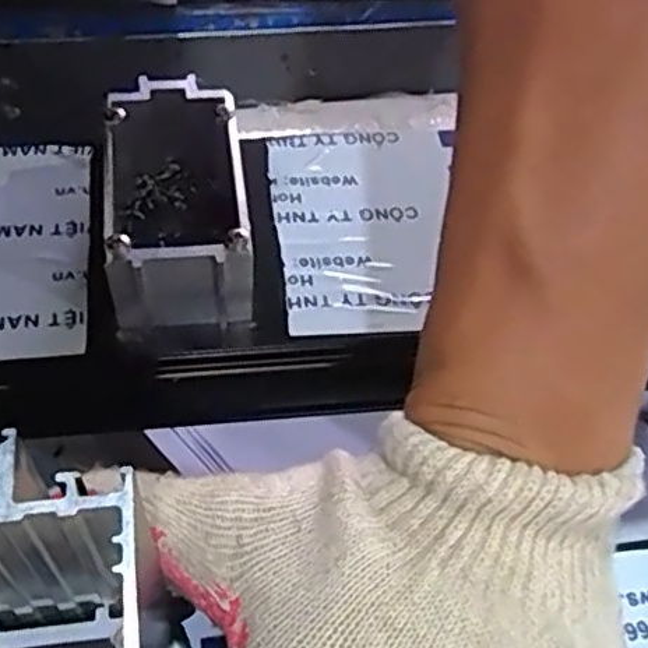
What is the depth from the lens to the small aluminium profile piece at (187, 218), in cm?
27.9
